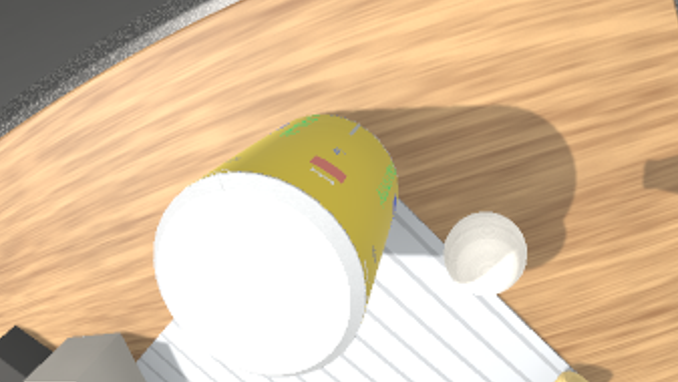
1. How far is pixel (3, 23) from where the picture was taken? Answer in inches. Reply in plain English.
Somewhere near 24.5 inches.
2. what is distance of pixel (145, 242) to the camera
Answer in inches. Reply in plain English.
Close to 11.8 inches.
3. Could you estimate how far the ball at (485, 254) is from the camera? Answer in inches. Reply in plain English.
I'd say 8.4 inches.
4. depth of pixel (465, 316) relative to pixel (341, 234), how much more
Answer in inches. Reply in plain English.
4.7 inches.
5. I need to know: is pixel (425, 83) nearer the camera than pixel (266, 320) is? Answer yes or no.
no
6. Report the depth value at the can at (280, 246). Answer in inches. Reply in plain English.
It's roughly 5.9 inches from the lens.
